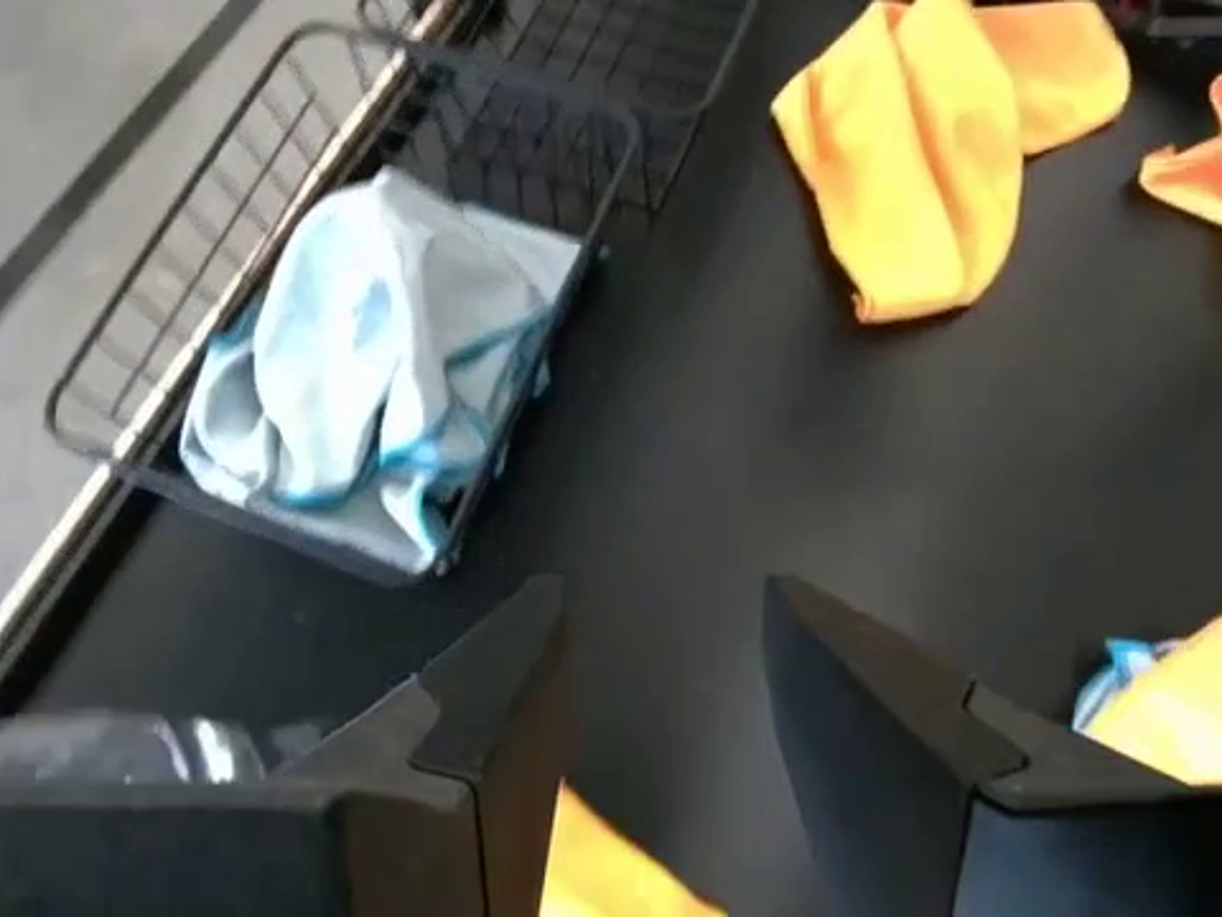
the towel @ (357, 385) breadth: 15.2 cm.
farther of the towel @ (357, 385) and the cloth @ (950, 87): The cloth.
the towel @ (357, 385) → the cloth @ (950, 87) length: 42.9 cm.
